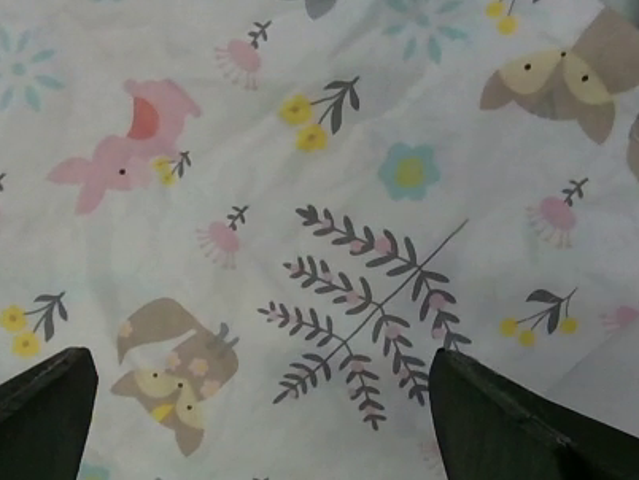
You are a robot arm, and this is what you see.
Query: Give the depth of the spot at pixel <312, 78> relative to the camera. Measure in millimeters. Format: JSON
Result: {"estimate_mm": 284}
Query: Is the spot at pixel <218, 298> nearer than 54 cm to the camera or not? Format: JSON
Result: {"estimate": true}
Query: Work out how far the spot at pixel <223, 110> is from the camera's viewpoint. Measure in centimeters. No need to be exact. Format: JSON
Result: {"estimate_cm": 29}
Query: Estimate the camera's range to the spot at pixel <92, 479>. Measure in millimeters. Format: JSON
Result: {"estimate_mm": 289}
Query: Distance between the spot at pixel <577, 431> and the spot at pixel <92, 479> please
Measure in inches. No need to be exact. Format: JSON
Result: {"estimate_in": 10}
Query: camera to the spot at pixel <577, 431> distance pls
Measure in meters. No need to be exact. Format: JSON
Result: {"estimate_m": 0.09}
